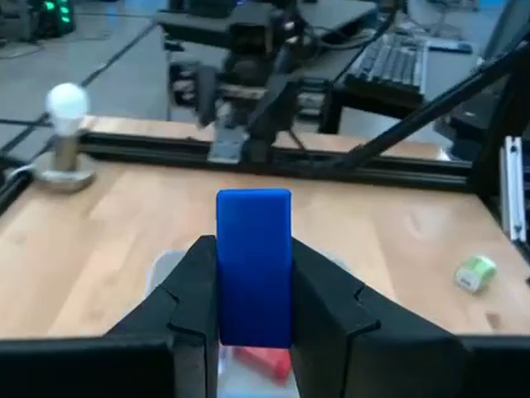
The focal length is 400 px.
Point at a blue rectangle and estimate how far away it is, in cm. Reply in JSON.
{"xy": [252, 210], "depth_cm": 9.2}
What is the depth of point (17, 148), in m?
2.43
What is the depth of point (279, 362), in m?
0.36
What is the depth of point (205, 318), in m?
0.06
